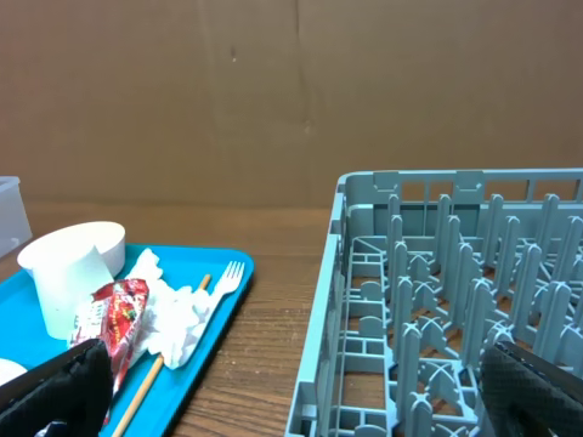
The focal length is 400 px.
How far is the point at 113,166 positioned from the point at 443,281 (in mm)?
585

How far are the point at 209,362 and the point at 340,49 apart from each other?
427 millimetres

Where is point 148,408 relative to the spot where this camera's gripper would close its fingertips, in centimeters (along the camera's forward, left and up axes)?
(21.3, 11.2, -11.4)

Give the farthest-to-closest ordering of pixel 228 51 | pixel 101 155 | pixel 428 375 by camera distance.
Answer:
1. pixel 101 155
2. pixel 228 51
3. pixel 428 375

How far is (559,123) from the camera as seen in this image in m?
0.513

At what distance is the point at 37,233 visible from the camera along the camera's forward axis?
2.117 feet

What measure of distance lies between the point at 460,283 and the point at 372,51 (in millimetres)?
336

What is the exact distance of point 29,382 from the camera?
0.230 ft

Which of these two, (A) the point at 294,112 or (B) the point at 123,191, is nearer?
(A) the point at 294,112

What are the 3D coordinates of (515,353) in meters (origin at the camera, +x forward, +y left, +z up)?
(0.083, -0.048, -0.029)

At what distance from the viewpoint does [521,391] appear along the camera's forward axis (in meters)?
0.079

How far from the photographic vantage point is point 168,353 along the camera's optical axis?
1.096 feet

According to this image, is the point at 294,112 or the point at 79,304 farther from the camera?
the point at 294,112

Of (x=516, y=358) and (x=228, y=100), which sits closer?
(x=516, y=358)

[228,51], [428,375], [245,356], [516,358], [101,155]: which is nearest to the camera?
[516,358]

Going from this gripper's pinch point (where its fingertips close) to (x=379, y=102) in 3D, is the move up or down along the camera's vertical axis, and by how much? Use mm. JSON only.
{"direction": "up", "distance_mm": 198}

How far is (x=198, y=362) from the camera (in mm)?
331

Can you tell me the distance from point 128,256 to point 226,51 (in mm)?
321

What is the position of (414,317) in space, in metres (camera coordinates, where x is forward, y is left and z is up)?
(0.383, -0.120, -0.096)

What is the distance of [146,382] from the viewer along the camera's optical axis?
1.070 feet

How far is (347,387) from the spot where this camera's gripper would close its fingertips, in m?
0.243

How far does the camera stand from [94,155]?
707 mm

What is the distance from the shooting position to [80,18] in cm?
60.2

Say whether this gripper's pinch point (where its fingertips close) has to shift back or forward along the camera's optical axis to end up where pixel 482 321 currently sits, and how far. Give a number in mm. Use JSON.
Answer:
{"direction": "forward", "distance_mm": 187}

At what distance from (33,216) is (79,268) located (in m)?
0.436

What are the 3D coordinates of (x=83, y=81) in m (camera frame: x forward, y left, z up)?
(0.647, 0.342, 0.225)

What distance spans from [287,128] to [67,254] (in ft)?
1.144
